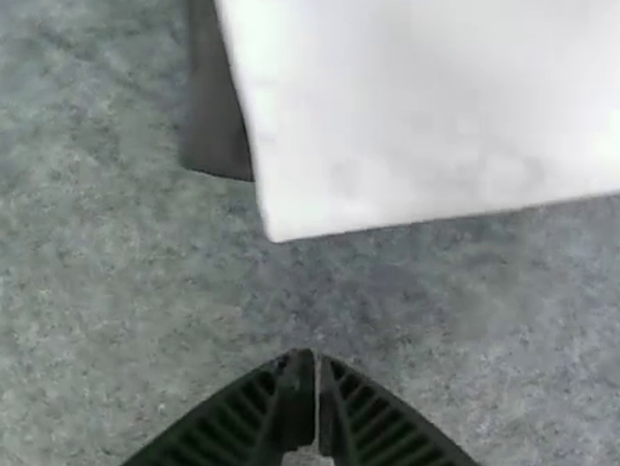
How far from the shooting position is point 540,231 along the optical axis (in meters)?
0.220

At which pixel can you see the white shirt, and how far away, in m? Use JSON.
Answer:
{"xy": [484, 59], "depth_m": 0.151}

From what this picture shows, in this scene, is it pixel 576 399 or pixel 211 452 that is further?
pixel 576 399

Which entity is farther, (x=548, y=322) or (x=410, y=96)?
(x=548, y=322)

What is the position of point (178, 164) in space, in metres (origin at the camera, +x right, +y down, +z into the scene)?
(-0.045, -0.023, 0.223)

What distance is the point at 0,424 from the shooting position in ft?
0.858

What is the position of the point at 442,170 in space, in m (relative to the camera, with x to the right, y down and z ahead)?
(0.035, -0.016, 0.163)

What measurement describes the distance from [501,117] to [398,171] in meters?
0.029

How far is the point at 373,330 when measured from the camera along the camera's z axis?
23.6cm

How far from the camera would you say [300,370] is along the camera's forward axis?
0.127 metres

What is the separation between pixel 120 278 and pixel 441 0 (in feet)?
0.500

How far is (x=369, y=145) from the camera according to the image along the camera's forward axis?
0.537 ft

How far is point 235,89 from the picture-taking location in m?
0.181

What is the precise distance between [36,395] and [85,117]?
0.114 m

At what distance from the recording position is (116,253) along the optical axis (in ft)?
0.770

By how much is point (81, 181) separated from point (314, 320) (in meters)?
0.096

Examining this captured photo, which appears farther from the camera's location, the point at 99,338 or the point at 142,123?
the point at 99,338

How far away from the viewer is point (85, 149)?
0.224 m
